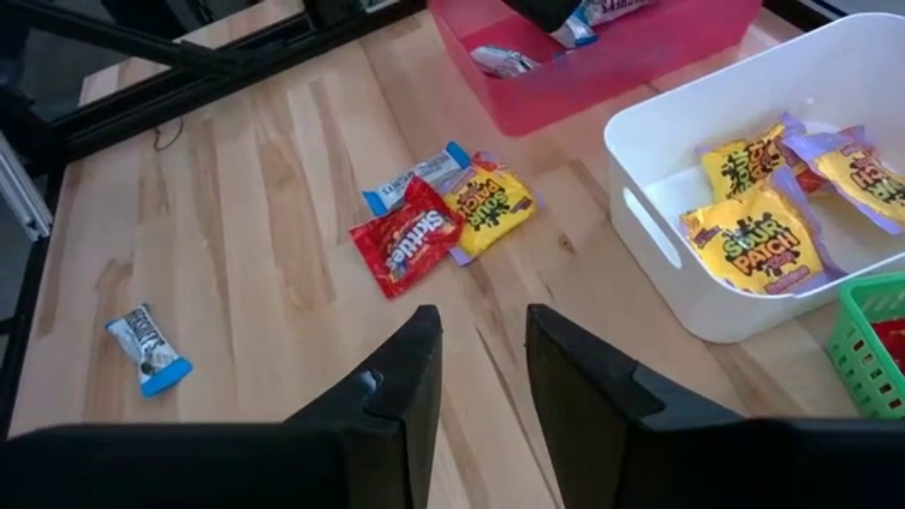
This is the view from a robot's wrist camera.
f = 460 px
### is the red candy packet at pixel 406,239 left of the jaws
Reply YES or NO.
YES

### How should I move, left or right, to get my gripper in line with the white bin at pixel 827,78?
right

### In the wrist-mounted camera's frame, is an up or a down shift needed to point at the white bin?
up

### Along the approach axis only, how far from the fingertips to the white bin (metres)?
0.231 m

### how much further forward from fingertips to the yellow packet at pixel 488,197
Answer in metres.
0.244 m

### What is the remaining forward travel for the fingers to reach the red candy packet at pixel 406,239 (metres)?
0.230 m

